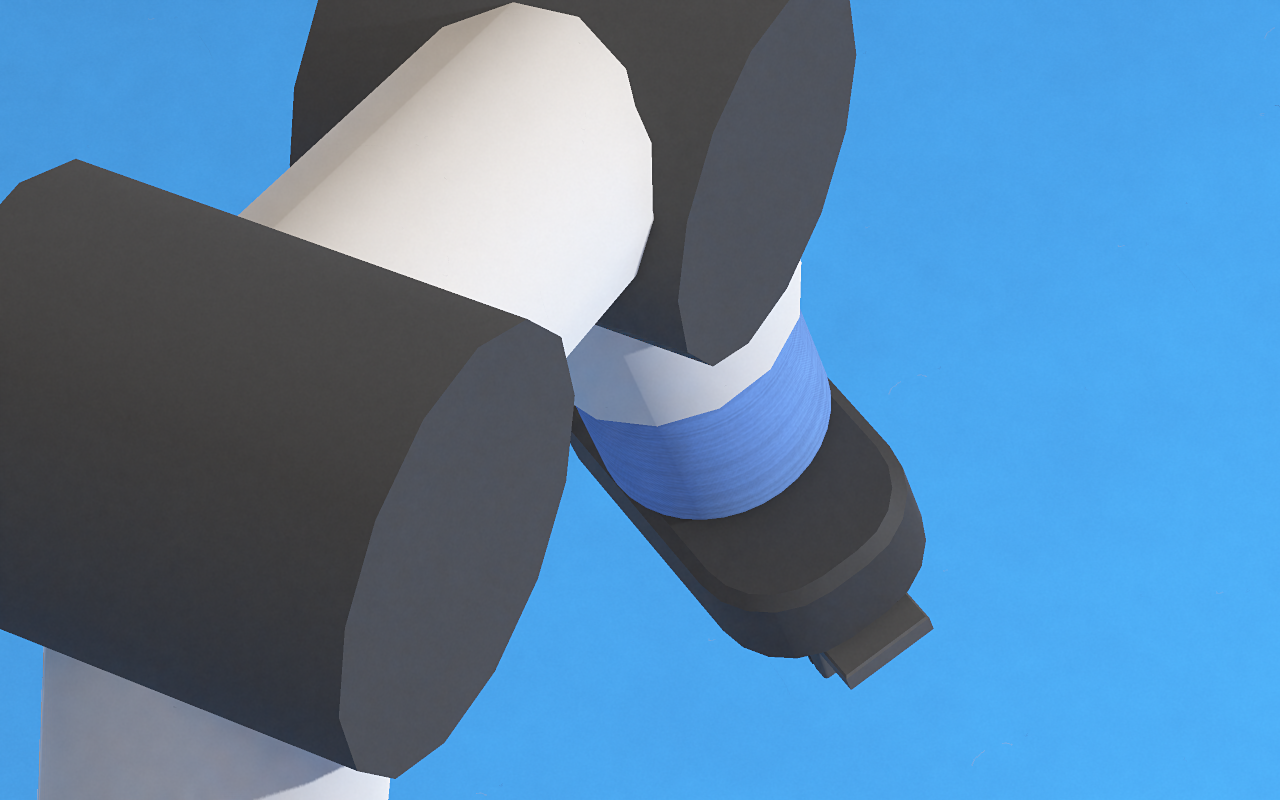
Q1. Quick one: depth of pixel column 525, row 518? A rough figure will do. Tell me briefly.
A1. 723 mm.

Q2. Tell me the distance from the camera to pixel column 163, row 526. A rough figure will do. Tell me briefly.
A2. Somewhere near 679 mm.

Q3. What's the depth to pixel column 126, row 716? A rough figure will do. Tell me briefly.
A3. Roughly 710 mm.

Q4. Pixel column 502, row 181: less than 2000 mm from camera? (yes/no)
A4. Yes.

